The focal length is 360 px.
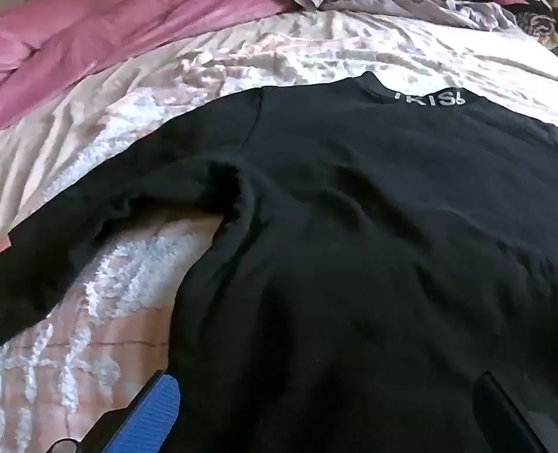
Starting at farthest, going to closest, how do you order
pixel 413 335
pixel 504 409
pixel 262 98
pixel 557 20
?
pixel 557 20, pixel 262 98, pixel 413 335, pixel 504 409

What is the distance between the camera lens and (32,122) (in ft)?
1.77

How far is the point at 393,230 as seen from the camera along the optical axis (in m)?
0.23

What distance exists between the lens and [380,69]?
0.48 m

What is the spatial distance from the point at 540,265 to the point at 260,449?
210 mm

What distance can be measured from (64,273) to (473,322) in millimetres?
264

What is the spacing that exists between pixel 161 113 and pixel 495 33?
3.161ft

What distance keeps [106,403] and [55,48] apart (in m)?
0.81

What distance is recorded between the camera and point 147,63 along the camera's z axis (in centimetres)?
65.1

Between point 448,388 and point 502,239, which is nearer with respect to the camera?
point 448,388

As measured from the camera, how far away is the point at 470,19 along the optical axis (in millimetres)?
812

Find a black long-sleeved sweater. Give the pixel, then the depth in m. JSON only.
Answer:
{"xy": [382, 278], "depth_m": 0.195}

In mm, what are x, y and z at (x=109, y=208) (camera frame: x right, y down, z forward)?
(-120, -16, 237)

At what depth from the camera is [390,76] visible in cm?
44.4

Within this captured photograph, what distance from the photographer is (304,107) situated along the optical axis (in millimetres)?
350

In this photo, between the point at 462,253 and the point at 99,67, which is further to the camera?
the point at 99,67

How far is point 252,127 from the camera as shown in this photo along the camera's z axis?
0.33m

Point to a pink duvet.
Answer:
(2,79)

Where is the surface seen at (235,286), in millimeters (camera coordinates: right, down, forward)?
(-24, 32, 192)
